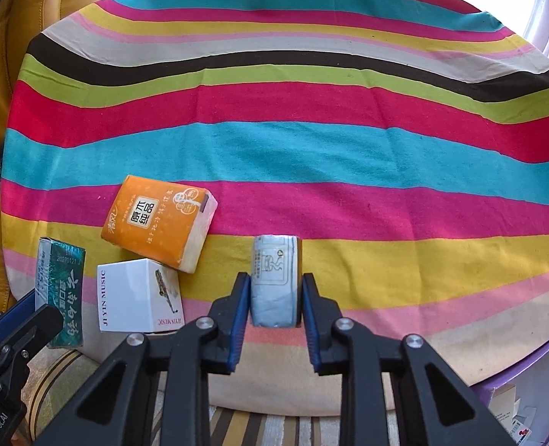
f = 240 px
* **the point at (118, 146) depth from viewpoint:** 19.8 cm
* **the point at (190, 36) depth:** 28.0 cm
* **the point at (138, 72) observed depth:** 25.1 cm
